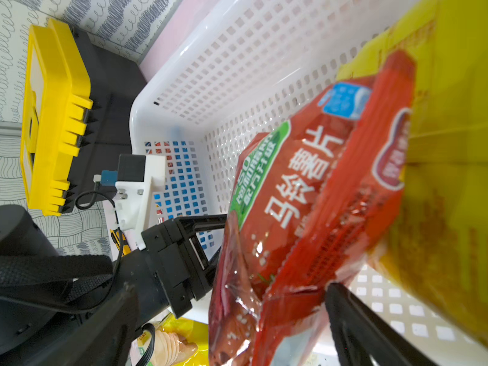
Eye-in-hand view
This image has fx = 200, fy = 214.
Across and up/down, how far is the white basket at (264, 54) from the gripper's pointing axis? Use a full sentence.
The sideways and vertical offset from the gripper's axis to the white basket at (264, 54) is 3.4 centimetres right and 10.1 centimetres up.
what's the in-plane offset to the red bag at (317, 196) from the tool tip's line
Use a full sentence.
In the plane normal to the approach direction, the tool must move to align with the red bag by 3.0 centimetres right and 5.1 centimetres up.
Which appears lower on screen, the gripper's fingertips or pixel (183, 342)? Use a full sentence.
Pixel (183, 342) is lower in the frame.
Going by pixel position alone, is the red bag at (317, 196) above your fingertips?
Yes.
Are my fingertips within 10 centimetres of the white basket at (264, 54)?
no
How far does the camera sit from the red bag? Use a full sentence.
The image puts the red bag at a depth of 7.2 centimetres.
